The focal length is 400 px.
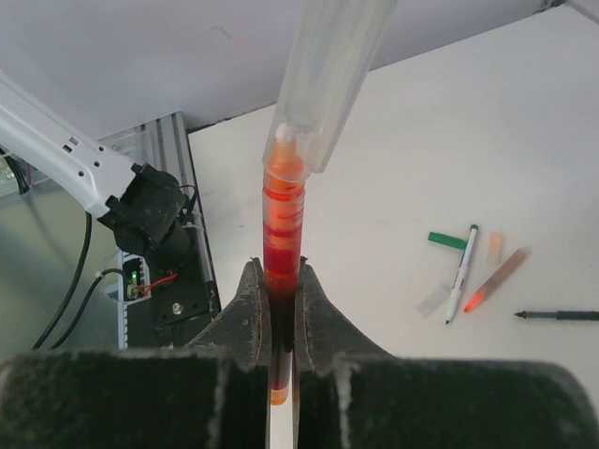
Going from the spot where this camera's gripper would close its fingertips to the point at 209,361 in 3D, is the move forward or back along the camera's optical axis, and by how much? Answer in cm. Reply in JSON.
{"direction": "back", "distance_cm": 11.6}

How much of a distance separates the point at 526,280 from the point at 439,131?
252 millimetres

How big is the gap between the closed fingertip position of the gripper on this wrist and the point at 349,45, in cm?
9.7

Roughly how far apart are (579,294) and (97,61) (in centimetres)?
72.5

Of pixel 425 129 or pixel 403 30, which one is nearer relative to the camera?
pixel 425 129

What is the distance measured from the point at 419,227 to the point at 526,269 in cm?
12.6

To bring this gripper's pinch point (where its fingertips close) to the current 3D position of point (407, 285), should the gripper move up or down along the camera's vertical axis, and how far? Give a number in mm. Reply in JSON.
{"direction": "down", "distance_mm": 54}

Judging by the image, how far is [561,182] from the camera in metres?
0.51

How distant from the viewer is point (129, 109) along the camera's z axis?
2.308 ft

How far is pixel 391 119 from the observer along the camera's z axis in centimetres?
63.1

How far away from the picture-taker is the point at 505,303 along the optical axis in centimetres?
43.9

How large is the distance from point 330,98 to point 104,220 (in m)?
0.41

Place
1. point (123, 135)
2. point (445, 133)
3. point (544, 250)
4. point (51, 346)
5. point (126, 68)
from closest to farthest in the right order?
point (544, 250) → point (51, 346) → point (445, 133) → point (126, 68) → point (123, 135)

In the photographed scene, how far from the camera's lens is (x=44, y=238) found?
614 mm

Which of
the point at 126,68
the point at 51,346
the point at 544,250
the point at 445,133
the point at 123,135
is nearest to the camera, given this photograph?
the point at 544,250

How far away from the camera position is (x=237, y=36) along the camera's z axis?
659 mm

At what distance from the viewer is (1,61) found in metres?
0.58

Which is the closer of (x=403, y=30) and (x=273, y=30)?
(x=273, y=30)

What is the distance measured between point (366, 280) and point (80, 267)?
15.14 inches

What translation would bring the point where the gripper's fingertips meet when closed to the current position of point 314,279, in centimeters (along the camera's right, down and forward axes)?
(1.0, 0.0, -2.6)

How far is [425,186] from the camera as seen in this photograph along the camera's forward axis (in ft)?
1.79

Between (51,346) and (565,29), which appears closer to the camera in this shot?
(51,346)

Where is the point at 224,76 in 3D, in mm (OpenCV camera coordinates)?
(-133, -261, 705)

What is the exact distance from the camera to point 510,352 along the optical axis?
411 mm

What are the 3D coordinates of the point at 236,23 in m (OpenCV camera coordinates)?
(-0.102, -0.321, 0.641)

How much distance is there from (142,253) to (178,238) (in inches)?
2.25

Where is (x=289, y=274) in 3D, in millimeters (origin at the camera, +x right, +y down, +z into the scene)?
(-3, 13, 108)
